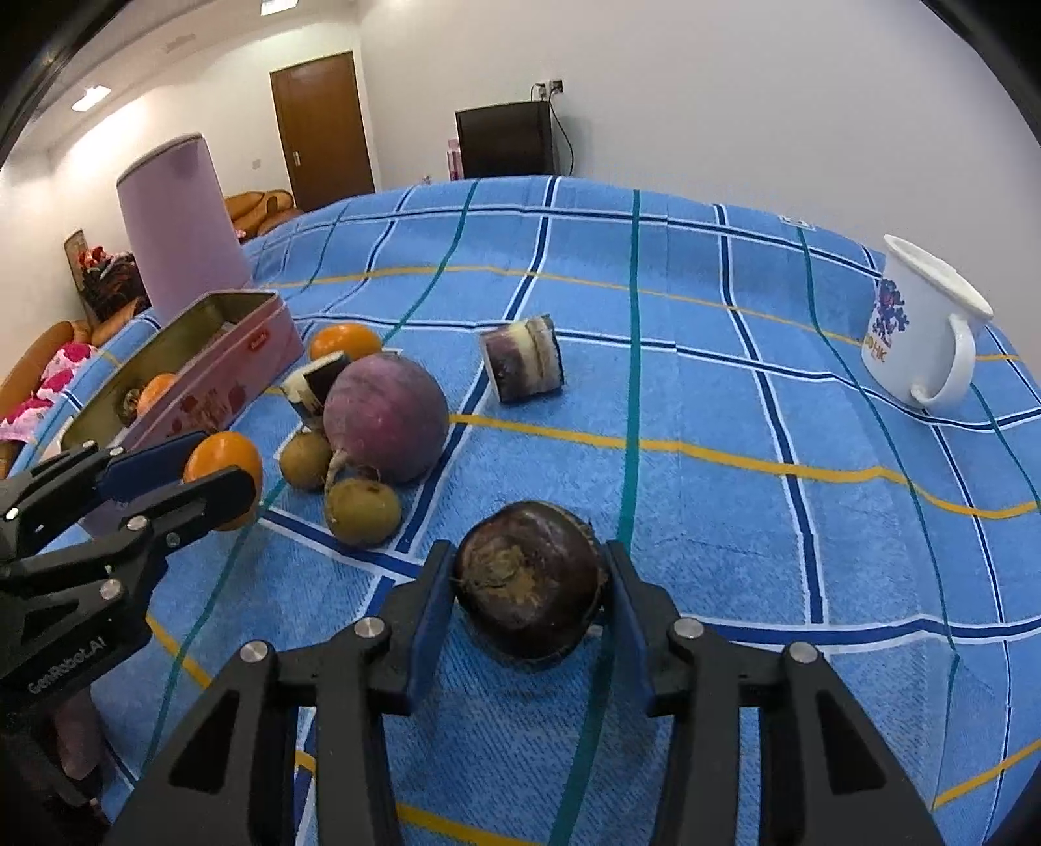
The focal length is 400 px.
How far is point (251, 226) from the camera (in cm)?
249.2
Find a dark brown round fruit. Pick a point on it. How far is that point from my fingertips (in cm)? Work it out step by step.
Where the fingertips would meet: at (528, 558), depth ≈ 12.9 cm
Dark brown round fruit: at (529, 574), depth ≈ 9.7 cm
Forward = object depth − fingertip depth = 9.7 − 12.9 = -3.2 cm
Right of the fingertips ≈ 0.0 cm
Down from the fingertips ≈ -0.5 cm
Total distance = √(forward² + right² + down²) = √((-3.2)² + 0.0² + (-0.5)²) = 3.2 cm
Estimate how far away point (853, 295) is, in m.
0.233
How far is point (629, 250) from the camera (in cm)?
28.7
